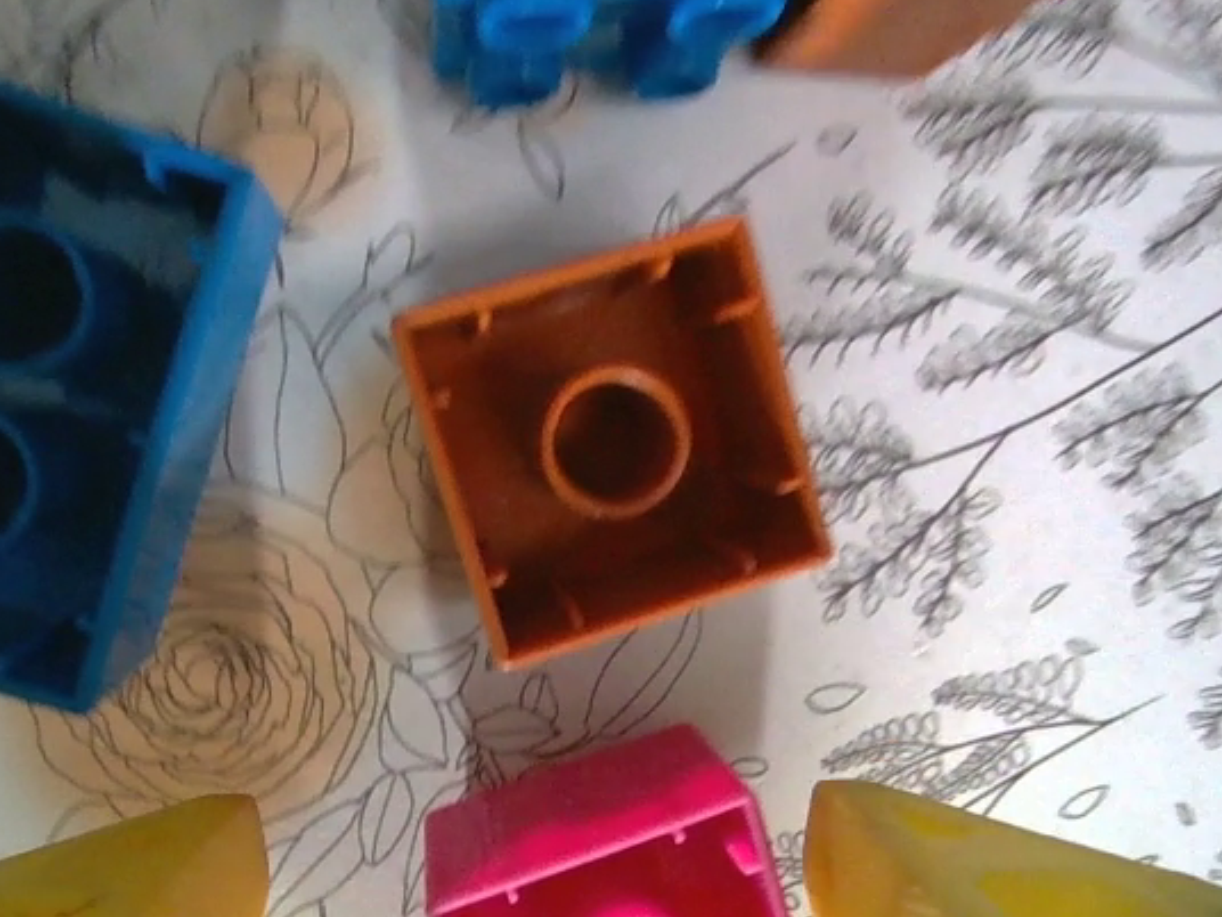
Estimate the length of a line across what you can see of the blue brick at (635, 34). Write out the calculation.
Real size ≈ 3.1 cm
Edges: (434, 34), (762, 34)
Apparent size = 762 - 434 = 328 px
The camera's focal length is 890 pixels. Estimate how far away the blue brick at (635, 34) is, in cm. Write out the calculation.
Depth = focal length × real size / apparent size = 890 × 3.1 / 328 = 8.4 cm
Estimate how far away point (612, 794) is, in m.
0.089
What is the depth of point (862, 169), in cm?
9.9
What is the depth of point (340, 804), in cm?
10.0
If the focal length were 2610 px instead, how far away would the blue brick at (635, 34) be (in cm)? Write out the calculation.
Depth = focal length × real size / apparent size = 2610 × 3.1 / 328 = 24.7 cm
